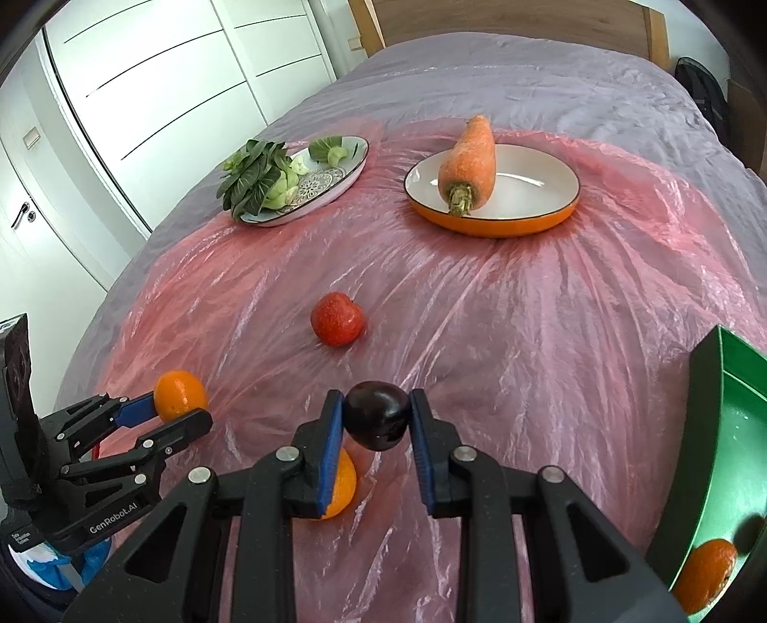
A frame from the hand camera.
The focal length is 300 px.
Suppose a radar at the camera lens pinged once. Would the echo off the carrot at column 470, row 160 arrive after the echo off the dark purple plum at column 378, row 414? Yes
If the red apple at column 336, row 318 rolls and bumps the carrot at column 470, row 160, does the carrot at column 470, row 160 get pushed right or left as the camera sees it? Right
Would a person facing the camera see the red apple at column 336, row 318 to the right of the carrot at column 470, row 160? Yes
